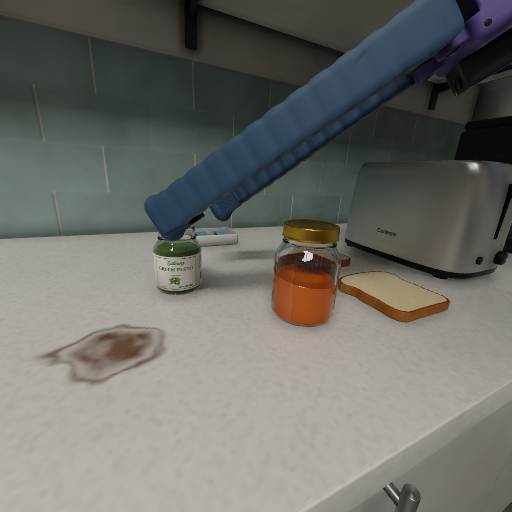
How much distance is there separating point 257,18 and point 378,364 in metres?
0.729

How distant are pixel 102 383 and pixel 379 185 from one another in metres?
0.537

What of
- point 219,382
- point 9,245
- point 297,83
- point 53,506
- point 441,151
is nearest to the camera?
point 53,506

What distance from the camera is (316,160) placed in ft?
2.564

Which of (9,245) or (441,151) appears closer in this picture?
(9,245)

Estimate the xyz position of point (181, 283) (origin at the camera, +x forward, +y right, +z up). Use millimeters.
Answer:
(317, -94, -35)

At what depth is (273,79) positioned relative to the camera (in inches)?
25.72

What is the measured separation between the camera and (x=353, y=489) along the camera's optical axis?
0.139 m

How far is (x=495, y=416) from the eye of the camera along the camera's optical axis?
1.241 feet

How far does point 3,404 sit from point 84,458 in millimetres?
80

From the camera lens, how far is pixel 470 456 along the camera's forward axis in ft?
1.269

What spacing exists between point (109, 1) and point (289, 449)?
2.468 feet

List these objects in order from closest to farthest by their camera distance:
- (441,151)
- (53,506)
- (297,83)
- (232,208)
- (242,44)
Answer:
1. (53,506)
2. (232,208)
3. (242,44)
4. (297,83)
5. (441,151)

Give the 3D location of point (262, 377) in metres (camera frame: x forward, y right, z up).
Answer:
(0.201, 0.005, -0.097)

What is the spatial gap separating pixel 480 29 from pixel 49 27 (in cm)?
65.7

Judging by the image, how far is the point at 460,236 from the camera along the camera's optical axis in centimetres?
39.7

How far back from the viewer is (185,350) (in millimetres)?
226

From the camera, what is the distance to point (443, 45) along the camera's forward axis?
0.555 feet

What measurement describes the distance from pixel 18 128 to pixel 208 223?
1.369ft

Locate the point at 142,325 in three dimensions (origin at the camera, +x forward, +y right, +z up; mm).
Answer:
(259, -117, -72)

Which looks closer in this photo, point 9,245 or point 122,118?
point 9,245

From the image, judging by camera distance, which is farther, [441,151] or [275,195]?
[441,151]

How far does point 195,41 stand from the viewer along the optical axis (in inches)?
21.63
